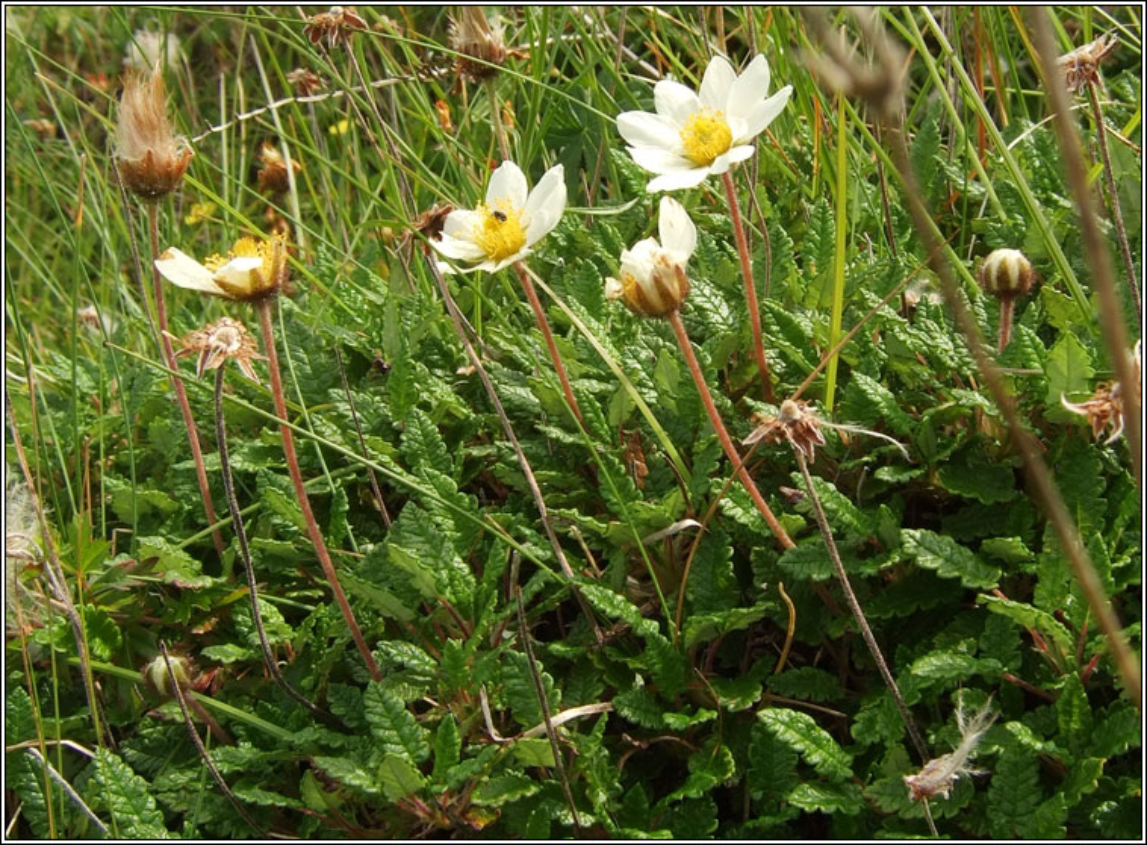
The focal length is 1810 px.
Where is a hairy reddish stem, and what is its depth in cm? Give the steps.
Location: (303, 491)
Endpoints: (254, 306), (376, 679)
Apparent size = sqrt((376 - 254)^2 + (679 - 306)^2) = 392 px
Physical size: about 6.4 cm
Distance = focal length * physical size / apparent size = 1810 * 6.4 / 392 = 29.6 cm
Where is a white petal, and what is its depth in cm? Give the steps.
Location: (545, 205)
Endpoints: (528, 246), (560, 165)
Apparent size = sqrt((560 - 528)^2 + (246 - 165)^2) = 87 px
Physical size: about 1.5 cm
Distance = focal length * physical size / apparent size = 1810 * 1.5 / 87 = 31.2 cm
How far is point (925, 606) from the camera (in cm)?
31.6
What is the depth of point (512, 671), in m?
0.313
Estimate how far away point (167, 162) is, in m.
0.315
